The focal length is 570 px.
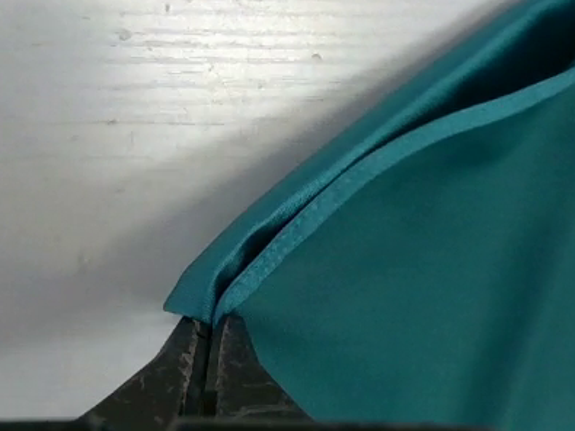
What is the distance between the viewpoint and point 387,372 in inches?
8.27

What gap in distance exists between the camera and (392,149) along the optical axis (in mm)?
178

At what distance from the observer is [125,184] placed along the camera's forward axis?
17.1 cm

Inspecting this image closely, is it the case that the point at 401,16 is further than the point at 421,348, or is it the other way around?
the point at 421,348

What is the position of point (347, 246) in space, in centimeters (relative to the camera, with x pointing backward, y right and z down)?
(-19.1, 1.9, 1.1)

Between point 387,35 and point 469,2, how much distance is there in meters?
0.032

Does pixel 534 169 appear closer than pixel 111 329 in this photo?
No

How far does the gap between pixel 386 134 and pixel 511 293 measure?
0.087 m

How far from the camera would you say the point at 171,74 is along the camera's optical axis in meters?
0.169

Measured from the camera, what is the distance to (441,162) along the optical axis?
196mm

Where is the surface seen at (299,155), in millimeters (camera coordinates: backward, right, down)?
(-190, 3, -19)

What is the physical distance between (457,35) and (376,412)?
0.136 metres

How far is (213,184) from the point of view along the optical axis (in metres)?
0.181

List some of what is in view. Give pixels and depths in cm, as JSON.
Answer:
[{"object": "napkin", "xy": [482, 230], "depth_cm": 21.0}]

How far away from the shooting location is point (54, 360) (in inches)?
6.84

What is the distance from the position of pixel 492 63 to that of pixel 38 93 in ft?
0.462

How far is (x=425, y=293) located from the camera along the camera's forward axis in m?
0.208

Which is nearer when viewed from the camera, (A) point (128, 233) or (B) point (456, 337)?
(A) point (128, 233)
